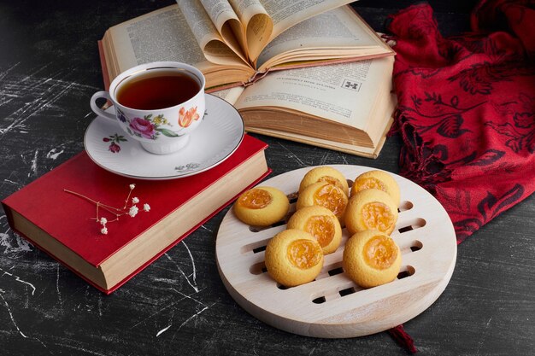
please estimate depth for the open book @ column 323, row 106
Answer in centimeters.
I'd estimate 101.7 cm.
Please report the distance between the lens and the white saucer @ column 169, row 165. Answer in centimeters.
It's about 91.5 cm away.
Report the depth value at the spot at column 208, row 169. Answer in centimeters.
91.3 cm, roughly.
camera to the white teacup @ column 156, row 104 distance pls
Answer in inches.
It's about 36.7 in away.
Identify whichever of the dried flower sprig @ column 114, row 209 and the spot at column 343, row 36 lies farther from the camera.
The spot at column 343, row 36 is further.
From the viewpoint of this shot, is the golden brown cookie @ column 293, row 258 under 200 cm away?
Yes.
